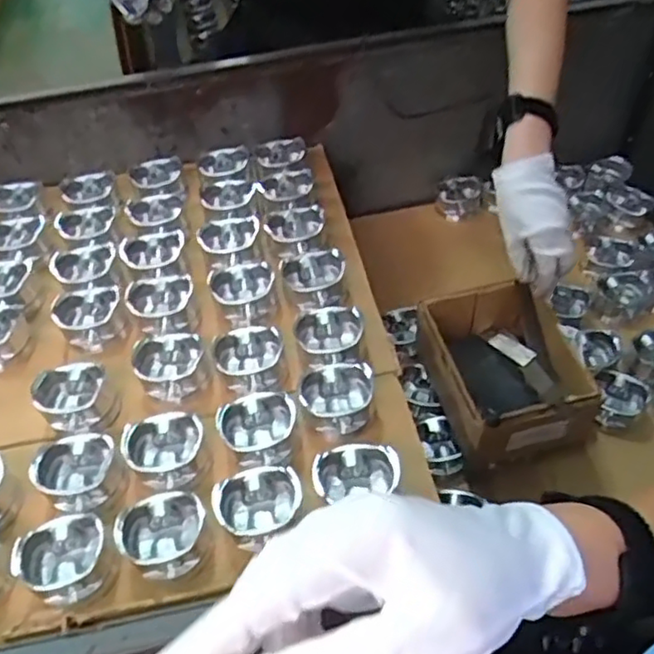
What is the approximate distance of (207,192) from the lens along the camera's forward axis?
35.22 inches

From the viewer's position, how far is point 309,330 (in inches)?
29.13

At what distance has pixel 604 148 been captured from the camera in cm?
132.3

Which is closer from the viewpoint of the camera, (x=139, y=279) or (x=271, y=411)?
(x=271, y=411)

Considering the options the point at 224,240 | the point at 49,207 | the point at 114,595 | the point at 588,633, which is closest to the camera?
the point at 588,633

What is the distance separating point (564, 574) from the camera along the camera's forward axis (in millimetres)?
275

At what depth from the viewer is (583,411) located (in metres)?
0.726

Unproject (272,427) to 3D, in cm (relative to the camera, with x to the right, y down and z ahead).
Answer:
(-5.5, 10.0, 66.8)

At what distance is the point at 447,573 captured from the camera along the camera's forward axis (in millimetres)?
249

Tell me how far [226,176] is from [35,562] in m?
0.539

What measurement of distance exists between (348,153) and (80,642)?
854 mm

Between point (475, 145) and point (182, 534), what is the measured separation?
0.697m

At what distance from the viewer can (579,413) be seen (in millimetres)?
728

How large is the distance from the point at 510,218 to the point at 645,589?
1.608ft

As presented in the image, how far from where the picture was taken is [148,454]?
2.115 ft

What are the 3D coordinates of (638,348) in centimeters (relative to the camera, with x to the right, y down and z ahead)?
(41.3, 2.8, 88.2)

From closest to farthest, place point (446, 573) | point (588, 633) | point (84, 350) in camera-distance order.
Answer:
point (446, 573) < point (588, 633) < point (84, 350)

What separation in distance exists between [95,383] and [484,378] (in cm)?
48.0

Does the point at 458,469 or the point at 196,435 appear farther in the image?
the point at 458,469

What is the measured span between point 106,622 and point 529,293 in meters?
0.578

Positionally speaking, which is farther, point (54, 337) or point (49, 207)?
point (49, 207)

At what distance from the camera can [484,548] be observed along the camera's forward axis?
0.882 ft

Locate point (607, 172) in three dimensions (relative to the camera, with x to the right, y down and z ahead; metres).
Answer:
(0.465, -0.256, 1.101)
